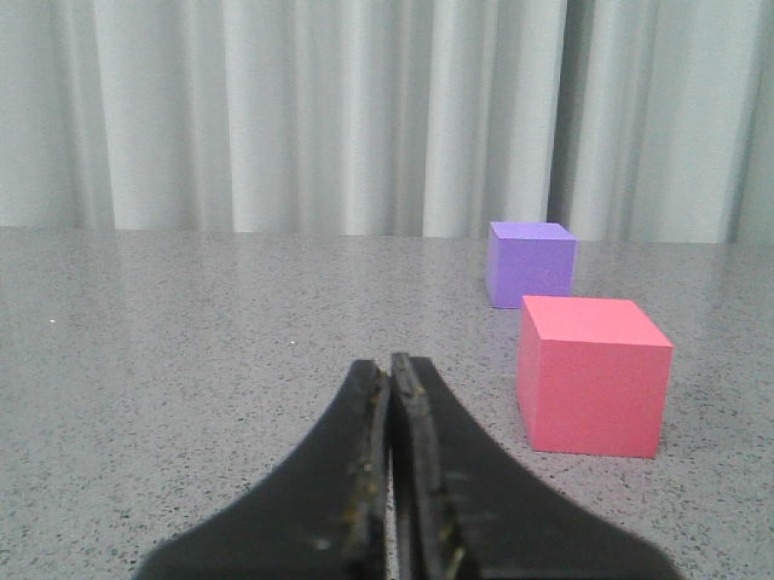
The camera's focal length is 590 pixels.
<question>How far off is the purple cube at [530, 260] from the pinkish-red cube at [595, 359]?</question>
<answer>200mm</answer>
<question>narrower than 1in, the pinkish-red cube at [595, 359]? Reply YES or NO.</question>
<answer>NO</answer>
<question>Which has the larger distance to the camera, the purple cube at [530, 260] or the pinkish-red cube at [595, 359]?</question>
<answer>the purple cube</answer>
